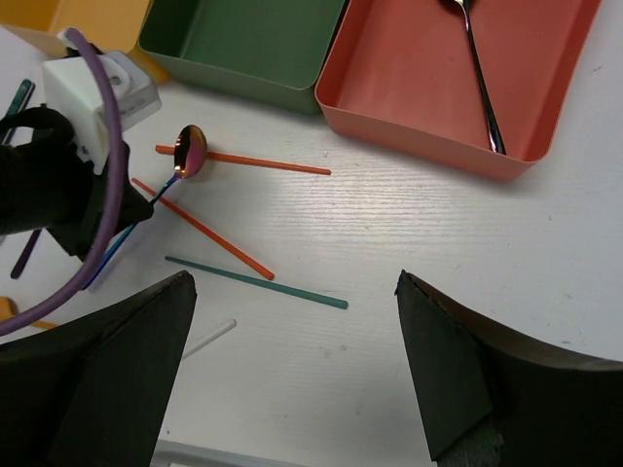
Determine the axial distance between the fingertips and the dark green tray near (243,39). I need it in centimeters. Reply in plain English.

To be level with the dark green tray near (243,39), the gripper must still advance 32.9 cm.

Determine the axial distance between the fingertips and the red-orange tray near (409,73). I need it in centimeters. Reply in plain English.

To be level with the red-orange tray near (409,73), the gripper must still advance 26.3 cm.

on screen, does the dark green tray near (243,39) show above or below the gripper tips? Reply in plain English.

The dark green tray near (243,39) appears above the gripper tips in the image.

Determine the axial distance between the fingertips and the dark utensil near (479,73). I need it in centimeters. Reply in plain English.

To be level with the dark utensil near (479,73), the gripper must still advance 24.5 cm.

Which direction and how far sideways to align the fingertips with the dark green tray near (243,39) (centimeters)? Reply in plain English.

Lining my fingers up with the dark green tray near (243,39) takes a sideways move of 6.7 cm left.

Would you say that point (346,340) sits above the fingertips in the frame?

No.

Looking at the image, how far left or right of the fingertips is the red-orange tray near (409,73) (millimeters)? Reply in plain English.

Centering the tool tip on the red-orange tray near (409,73) calls for a sideways translation of 96 mm right.

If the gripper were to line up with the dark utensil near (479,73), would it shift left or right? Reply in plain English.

Aligning the TCP with the dark utensil near (479,73) requires a shift to the right.

